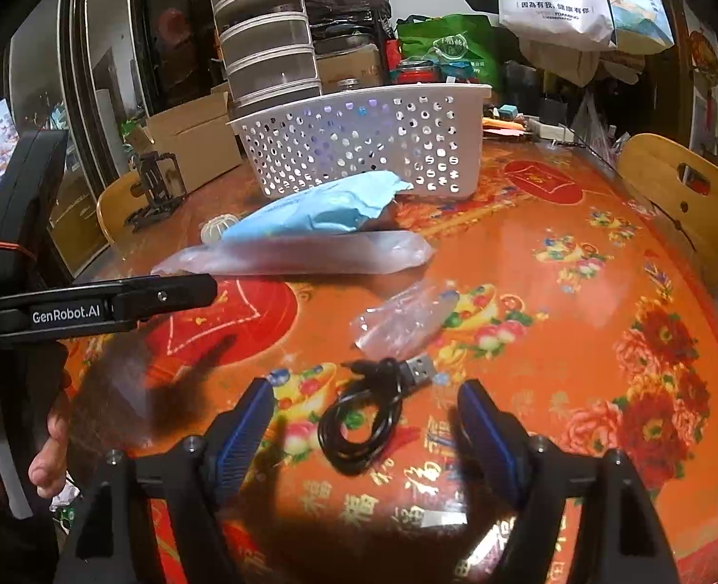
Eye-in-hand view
Q1. distance camera the spot at pixel (425,308)
Measure in mm. Roughly is fine. Digits only.
A1. 170

Q2. The spot at pixel (418,114) or the spot at pixel (507,481), which one's closer?
A2. spot at pixel (507,481)

Q3. Say the depth of the spot at pixel (597,234). Measure in mm. Roughly is fine. Digits only.
A3. 218

Q4. Find the real distance, not the image one, between the spot at pixel (425,308) and the spot at pixel (507,481). Measure in mm. Roughly is fine. Digits only.
A4. 117

Q5. If I'm looking through this camera, how far away is the spot at pixel (261,474) in mm? Roughly is fine. Digits only.
A5. 118

